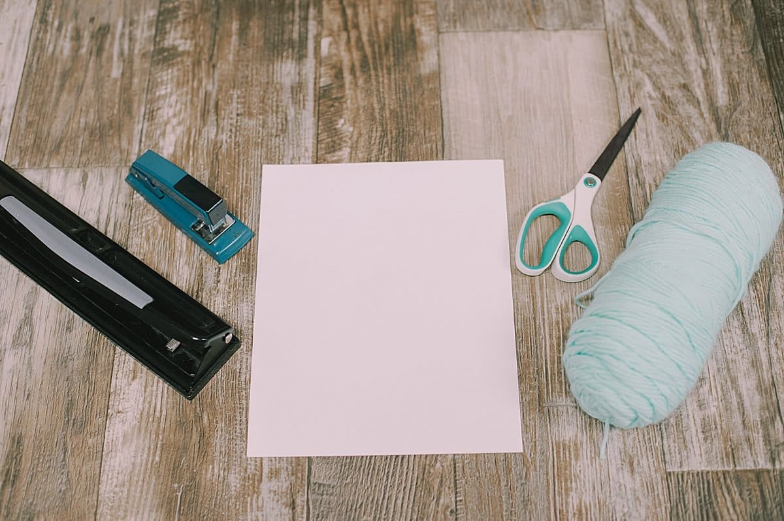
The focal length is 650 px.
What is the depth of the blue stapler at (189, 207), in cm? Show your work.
Edges: (135, 159), (241, 249)
Actual size parallel to the image plane ≈ 16.5 cm
Apparent size = √((241 − 135)² + (249 − 159)²) = 139 px
Distance from the camera = focal length × actual size / apparent size = 650 × 16.5 / 139 = 77.2 cm
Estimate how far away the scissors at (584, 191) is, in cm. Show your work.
Edges: (635, 110), (588, 278)
Actual size parallel to the image plane ≈ 20.7 cm
Apparent size = √((635 − 588)² + (278 − 110)²) = 174 px
Distance from the camera = focal length × actual size / apparent size = 650 × 20.7 / 174 = 77.3 cm
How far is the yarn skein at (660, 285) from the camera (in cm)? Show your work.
Edges: (748, 149), (597, 418)
Actual size parallel to the image plane ≈ 31.5 cm
Apparent size = √((748 − 597)² + (418 − 149)²) = 308 px
Distance from the camera = focal length × actual size / apparent size = 650 × 31.5 / 308 = 66.5 cm
